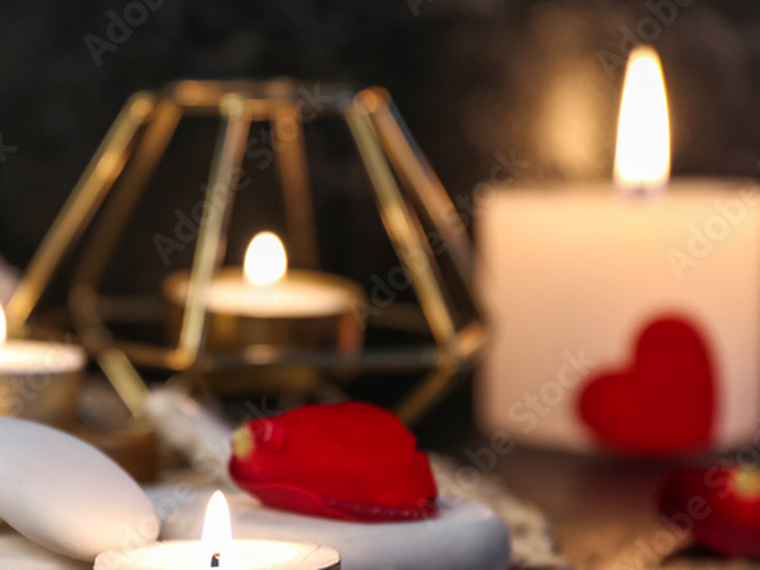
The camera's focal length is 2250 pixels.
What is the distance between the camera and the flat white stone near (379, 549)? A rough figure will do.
~358 mm

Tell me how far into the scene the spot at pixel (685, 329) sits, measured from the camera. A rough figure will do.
~481 mm

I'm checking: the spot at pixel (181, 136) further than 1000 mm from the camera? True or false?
false

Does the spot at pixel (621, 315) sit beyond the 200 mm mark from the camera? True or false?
true

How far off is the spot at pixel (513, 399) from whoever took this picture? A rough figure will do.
~505 mm

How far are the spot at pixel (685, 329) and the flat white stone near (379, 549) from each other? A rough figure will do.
~151 mm

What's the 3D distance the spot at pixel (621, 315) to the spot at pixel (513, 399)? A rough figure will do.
~33 mm

